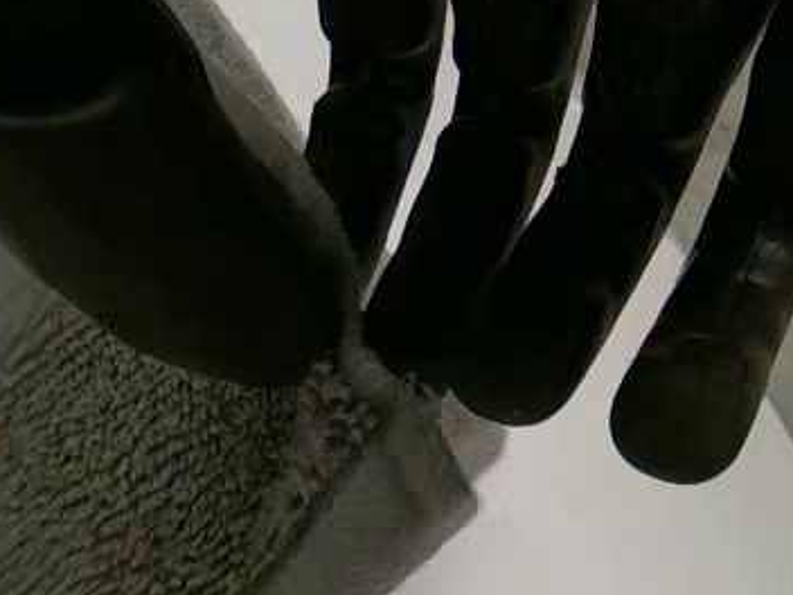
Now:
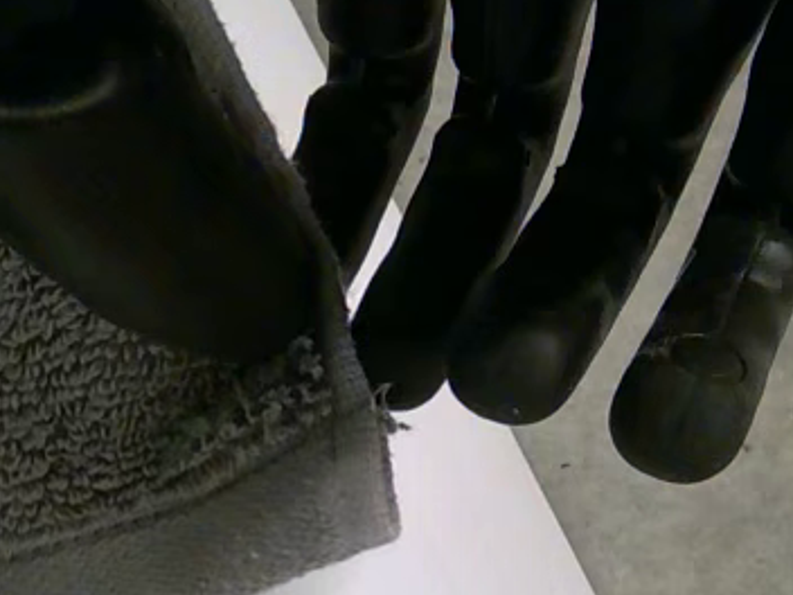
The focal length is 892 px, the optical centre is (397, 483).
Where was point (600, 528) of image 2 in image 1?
out of view
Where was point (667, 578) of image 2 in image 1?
out of view
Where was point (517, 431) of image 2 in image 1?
hidden
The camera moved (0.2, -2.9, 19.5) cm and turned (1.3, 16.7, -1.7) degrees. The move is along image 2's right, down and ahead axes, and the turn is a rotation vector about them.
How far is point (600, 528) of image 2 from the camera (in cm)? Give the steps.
Match in image 1: out of view, so can't triangulate
Estimated depth: about 51.0 cm
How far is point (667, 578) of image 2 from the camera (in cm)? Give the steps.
Match in image 1: out of view, so can't triangulate
Estimated depth: about 50.2 cm
